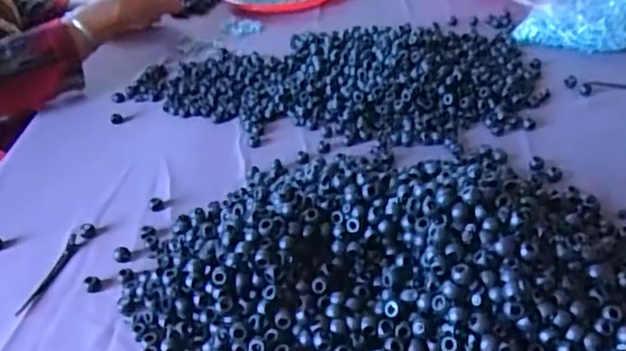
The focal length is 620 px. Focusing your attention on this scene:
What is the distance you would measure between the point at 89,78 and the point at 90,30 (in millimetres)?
70

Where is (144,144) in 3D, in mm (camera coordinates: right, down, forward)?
(-207, -38, 767)

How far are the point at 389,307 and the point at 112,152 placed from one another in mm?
437

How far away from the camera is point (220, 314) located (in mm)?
486

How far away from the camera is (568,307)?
457mm

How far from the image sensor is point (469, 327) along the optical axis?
449mm

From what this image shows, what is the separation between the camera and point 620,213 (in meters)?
0.590

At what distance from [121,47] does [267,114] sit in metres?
0.337

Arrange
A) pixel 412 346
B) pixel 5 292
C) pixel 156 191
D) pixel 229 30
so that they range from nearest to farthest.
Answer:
1. pixel 412 346
2. pixel 5 292
3. pixel 156 191
4. pixel 229 30

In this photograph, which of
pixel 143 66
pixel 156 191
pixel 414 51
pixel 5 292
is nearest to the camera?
pixel 5 292

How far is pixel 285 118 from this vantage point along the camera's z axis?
77.8 centimetres

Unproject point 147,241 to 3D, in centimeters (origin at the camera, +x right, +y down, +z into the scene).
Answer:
(-16.2, 6.5, 61.0)

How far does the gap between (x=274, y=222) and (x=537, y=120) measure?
0.382 m

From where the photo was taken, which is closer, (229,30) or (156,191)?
(156,191)

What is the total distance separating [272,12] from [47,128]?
0.429m

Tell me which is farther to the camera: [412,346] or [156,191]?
[156,191]

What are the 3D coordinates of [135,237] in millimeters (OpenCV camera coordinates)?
(-176, 62, 619)

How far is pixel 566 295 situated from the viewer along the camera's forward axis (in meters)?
0.460

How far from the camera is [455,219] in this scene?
0.493 m

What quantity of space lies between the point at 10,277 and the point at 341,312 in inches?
13.18

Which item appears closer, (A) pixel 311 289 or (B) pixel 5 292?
(A) pixel 311 289

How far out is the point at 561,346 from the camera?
0.445m

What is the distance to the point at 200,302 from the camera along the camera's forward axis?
0.506 metres
